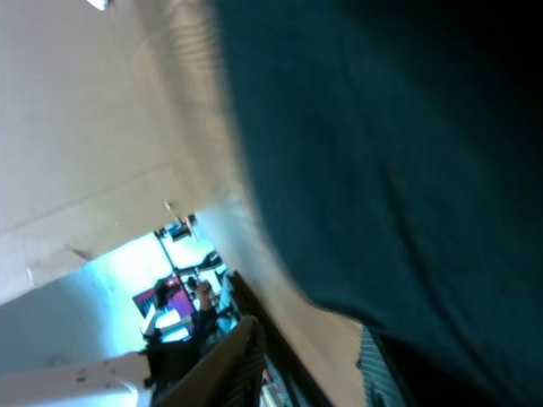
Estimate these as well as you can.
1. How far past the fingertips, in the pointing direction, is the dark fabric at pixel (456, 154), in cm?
Roughly 1.4 cm ahead of the tips.
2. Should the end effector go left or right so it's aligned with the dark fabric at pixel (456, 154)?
Right, as far as I can tell.
